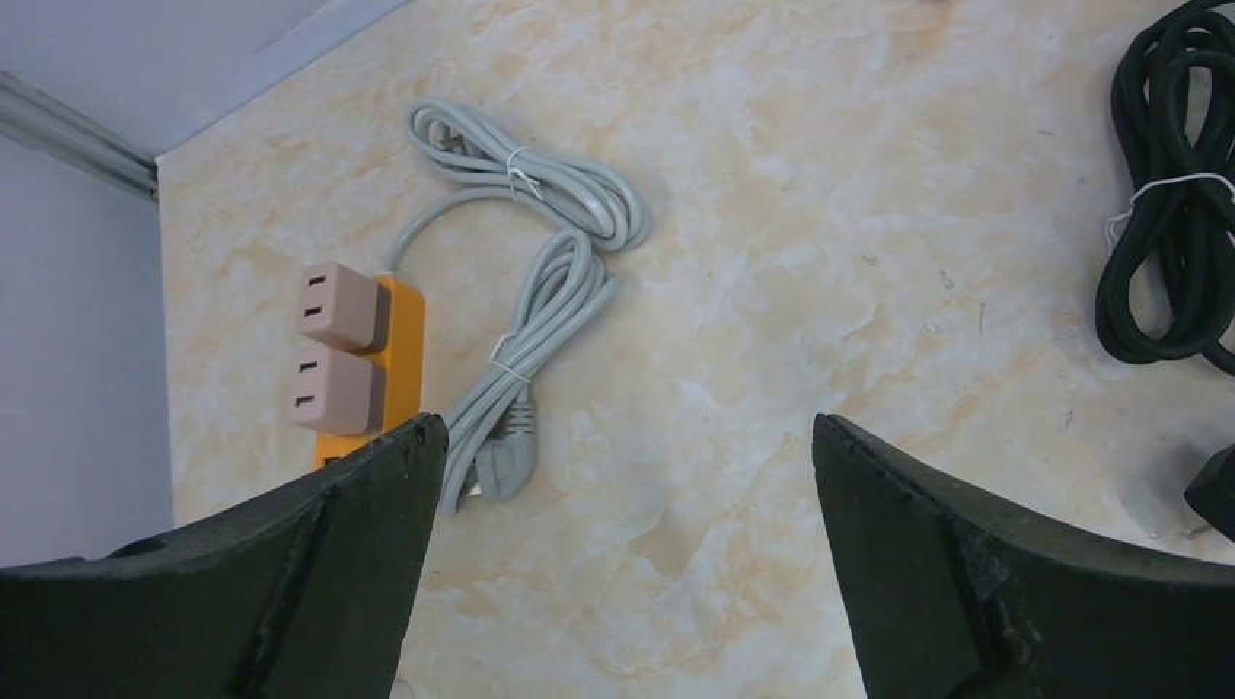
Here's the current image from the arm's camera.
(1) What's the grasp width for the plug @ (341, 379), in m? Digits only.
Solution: 0.045
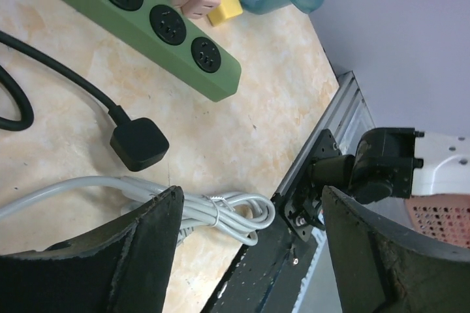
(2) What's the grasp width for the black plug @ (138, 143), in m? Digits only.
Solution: 0.036
